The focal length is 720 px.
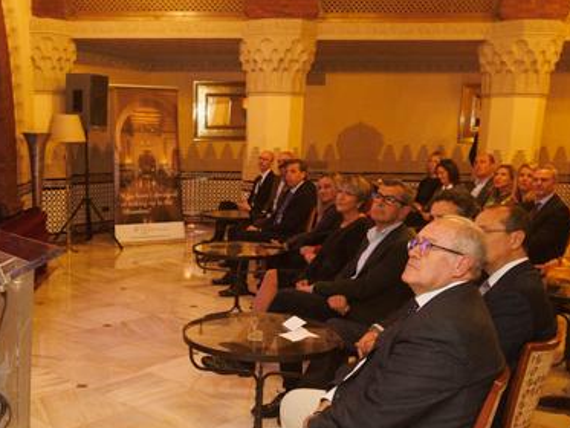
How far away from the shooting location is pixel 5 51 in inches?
296

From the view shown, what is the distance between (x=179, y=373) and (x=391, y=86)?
908 cm

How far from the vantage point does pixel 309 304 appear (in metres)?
4.44

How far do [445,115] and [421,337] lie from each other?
11.0 meters

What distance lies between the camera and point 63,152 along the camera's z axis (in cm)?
1049

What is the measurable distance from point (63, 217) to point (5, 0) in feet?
12.1

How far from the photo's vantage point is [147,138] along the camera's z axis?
10.4 meters

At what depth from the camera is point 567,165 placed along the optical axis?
12.9 meters

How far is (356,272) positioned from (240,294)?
2842 millimetres

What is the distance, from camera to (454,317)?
226 cm

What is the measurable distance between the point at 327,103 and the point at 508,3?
3714mm

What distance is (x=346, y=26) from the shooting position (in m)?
10.0

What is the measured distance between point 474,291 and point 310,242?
12.8 feet

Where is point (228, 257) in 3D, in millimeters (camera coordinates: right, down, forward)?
(-478, 362, 5737)

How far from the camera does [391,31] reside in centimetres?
1007

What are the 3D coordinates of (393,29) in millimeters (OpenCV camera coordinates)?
(1304, -2326, 10060)

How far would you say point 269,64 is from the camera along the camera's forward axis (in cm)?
963

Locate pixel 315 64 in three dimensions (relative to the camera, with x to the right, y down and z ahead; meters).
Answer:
(0.40, -2.42, 12.64)
